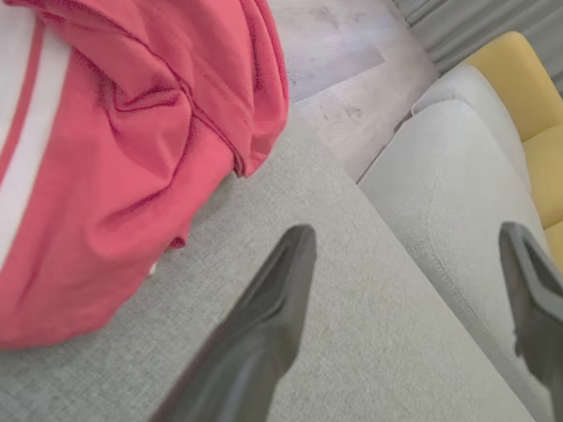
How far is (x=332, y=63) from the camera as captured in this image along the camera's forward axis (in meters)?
1.65

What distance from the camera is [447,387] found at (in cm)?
34.1

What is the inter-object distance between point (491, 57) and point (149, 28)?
273.3cm

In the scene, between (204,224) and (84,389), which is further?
(204,224)

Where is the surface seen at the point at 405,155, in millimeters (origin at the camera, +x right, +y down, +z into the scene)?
(269, -123, 981)

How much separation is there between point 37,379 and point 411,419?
0.693 feet

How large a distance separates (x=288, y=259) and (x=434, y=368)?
11.64 inches

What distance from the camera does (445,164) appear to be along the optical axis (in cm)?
86.7

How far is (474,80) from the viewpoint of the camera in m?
2.02

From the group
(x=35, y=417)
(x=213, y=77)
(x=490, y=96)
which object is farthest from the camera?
(x=490, y=96)

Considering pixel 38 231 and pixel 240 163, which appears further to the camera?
pixel 240 163

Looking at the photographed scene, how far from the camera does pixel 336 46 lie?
1.77 m

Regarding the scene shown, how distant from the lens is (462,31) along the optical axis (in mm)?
3195

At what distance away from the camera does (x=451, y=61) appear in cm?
330.4

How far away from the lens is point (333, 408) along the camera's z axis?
24.6 centimetres

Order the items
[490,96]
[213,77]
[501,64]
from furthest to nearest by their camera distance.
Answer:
[501,64]
[490,96]
[213,77]

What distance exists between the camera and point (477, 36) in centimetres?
316.5

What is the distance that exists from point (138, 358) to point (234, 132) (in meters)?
0.11

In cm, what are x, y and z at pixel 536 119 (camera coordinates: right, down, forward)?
(147.7, -54.3, 243.7)

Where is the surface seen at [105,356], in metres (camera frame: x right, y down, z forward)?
(-0.062, 0.053, 0.189)

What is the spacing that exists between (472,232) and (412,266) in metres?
0.32

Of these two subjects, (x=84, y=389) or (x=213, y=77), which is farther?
(x=213, y=77)

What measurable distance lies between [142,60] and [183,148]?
0.04 meters
